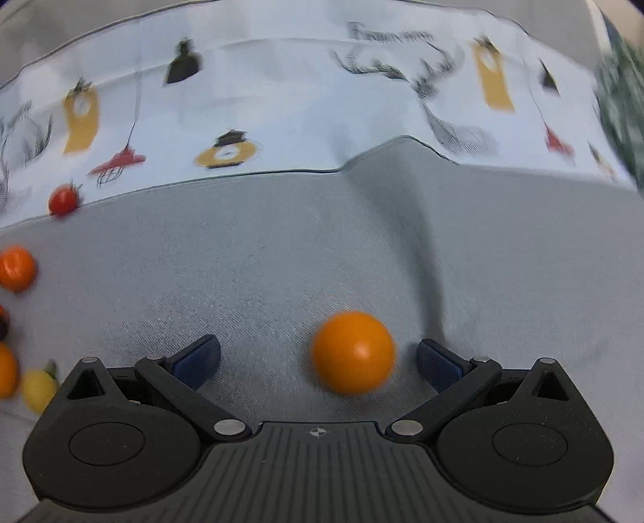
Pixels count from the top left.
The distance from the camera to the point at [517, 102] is 329 mm.
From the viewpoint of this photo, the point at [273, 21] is 290 mm away.
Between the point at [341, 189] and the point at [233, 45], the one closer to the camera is the point at [341, 189].
